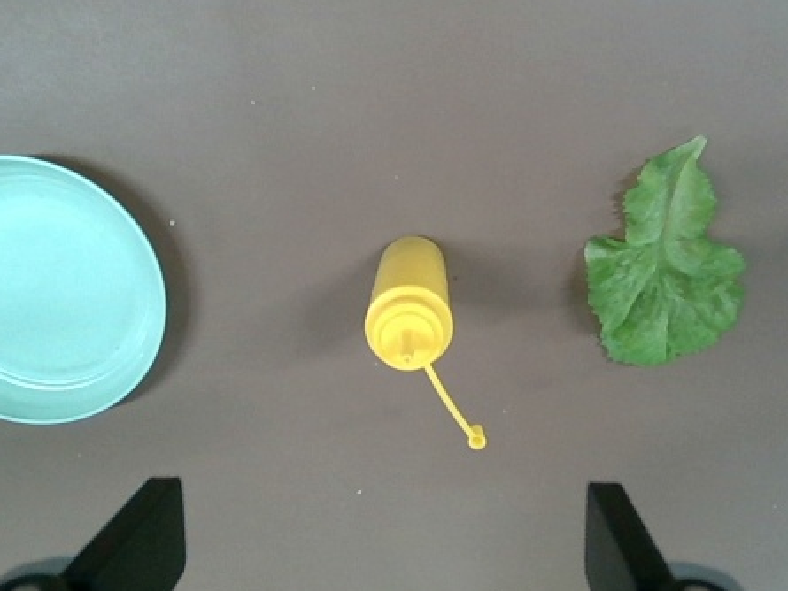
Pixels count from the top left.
[request] If a person has spotted the leaf, is looking rightward in the picture the right advice for finding the yellow squeeze bottle @ (409, 312)?
[reply] no
[request] Cutting the print down the middle and keeping only the right piece, would you still have most of the leaf?
[reply] yes
